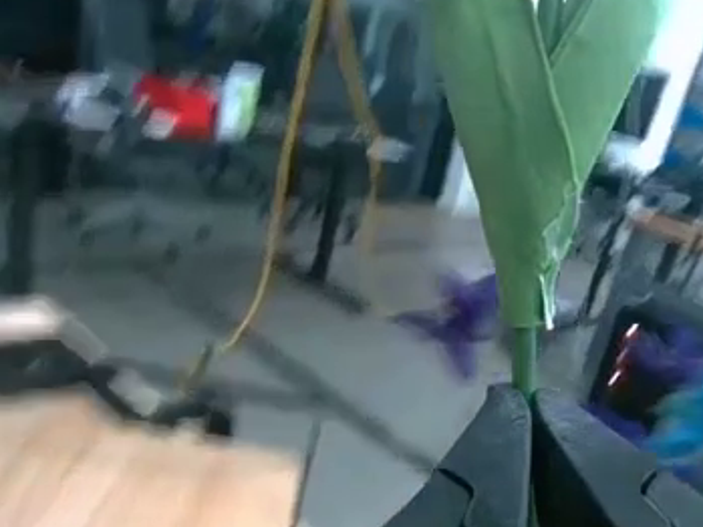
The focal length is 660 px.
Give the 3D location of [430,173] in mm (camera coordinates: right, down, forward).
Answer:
(649, -720, 5281)

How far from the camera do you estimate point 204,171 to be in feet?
13.09

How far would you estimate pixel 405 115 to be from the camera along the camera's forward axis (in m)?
4.93

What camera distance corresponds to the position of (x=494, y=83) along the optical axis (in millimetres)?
100

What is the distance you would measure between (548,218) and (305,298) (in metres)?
3.05

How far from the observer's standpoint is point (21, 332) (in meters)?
0.68

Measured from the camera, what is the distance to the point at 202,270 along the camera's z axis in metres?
3.21

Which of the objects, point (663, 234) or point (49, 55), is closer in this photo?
point (663, 234)

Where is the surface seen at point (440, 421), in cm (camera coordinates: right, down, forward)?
(32.1, 56.8, 230.6)

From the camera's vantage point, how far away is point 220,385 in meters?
2.28

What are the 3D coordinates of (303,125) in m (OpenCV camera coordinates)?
(-0.182, -0.566, 2.807)

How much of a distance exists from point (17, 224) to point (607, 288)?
2.47 meters

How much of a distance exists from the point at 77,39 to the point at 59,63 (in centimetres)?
14.3

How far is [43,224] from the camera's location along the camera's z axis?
3378 mm

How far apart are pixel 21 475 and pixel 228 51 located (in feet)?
12.38

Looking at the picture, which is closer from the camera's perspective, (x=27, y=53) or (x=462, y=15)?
(x=462, y=15)

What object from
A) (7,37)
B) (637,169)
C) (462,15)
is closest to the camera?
(462,15)

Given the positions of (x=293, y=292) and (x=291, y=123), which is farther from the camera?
(x=293, y=292)

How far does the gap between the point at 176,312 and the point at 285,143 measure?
0.80 metres

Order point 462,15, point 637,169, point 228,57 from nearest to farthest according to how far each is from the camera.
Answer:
1. point 462,15
2. point 637,169
3. point 228,57

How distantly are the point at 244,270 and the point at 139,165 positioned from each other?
0.89 meters

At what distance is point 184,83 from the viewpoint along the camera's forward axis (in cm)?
236.5

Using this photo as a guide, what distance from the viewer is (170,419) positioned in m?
0.56
